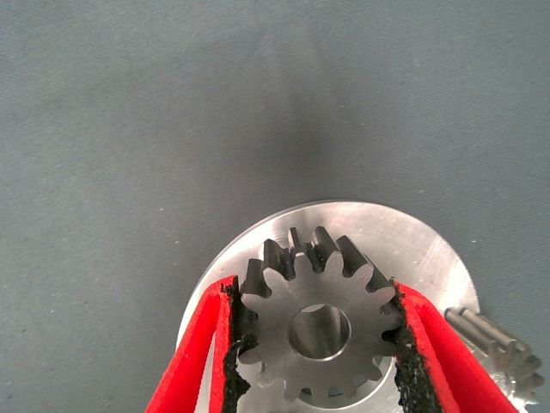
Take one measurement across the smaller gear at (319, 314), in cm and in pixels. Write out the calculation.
Physical size ≈ 3.8 cm
Edge pixels: (249, 314), (399, 316)
Size in the image = √((399 − 249)² + (316 − 314)²) = 150 px
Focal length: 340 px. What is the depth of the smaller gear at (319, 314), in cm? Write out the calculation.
Distance = focal length × physical size ÷ size in the image = 340 × 3.8 ÷ 150 = 8.6 cm
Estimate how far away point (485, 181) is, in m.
0.16
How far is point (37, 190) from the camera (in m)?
0.13
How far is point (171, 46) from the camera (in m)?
0.13
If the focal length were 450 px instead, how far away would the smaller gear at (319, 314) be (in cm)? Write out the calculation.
Distance = focal length × physical size ÷ size in the image = 450 × 3.8 ÷ 150 = 11.4 cm
